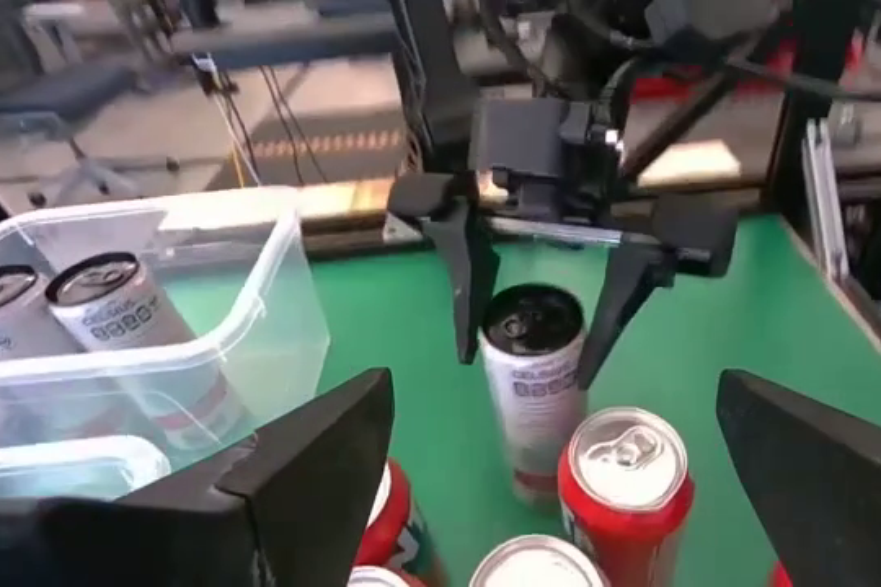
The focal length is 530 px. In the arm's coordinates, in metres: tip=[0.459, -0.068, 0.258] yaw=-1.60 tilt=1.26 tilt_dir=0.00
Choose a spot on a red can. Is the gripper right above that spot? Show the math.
Red can: pixel (624, 473)
Spot straight below the gripper: below the picture
Offset right in the picture ≈ 0.031 m
Offset up in the picture ≈ 0.065 m
Picture right, in the arm's axes = (cos(yaw), sin(yaw)) = (cos(-1.60), sin(-1.60)) = (-0.029, -1.000)
Picture up, in the arm's axes = (-sin(yaw), cos(yaw)) = (1.000, -0.029)
Move = offset right × picture right + offset up × picture up = 0.031 × (-0.029, -1.000) + 0.065 × (1.000, -0.029) = (0.064, -0.033) m
New position = tip + move = (0.459, -0.068) + (0.064, -0.033) = (0.523, -0.101) m
Length of the move = √(0.064² + (-0.033)²) = 0.072 m
Lined up (within 0.02 m)? 0.072 ≥ 0.02, so no
